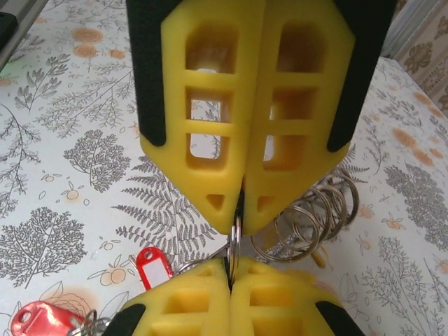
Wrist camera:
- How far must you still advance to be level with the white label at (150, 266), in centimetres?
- 8.9 centimetres
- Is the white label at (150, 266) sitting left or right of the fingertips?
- left
